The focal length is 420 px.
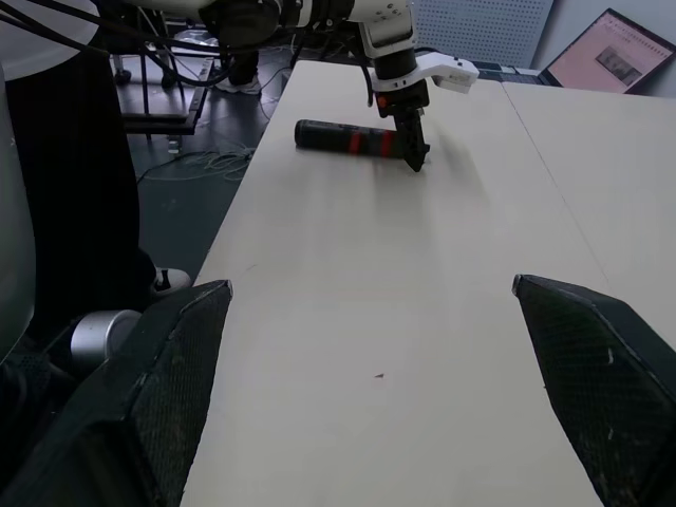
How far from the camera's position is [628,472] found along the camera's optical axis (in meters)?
0.07

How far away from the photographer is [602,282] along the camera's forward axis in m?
0.39

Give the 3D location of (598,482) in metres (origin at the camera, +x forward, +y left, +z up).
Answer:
(0.072, -0.047, -0.039)

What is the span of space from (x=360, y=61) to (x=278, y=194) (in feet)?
0.56

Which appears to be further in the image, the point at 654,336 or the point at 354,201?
the point at 354,201

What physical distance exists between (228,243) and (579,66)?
1.10m

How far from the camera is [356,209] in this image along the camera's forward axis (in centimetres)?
43.5

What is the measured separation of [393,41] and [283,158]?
177 mm

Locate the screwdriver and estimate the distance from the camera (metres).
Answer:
(349, 138), 0.505 metres

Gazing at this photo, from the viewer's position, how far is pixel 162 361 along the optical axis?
0.213 ft

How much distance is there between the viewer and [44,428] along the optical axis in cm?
35.2

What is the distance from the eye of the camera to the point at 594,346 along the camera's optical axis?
7.3cm

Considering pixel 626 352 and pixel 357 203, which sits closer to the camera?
pixel 626 352

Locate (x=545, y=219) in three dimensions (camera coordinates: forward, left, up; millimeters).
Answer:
(452, -237, 41)

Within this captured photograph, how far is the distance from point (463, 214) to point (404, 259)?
105 millimetres

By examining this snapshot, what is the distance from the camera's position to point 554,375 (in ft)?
0.28

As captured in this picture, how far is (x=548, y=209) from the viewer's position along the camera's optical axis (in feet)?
1.53

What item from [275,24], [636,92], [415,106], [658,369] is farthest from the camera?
[636,92]
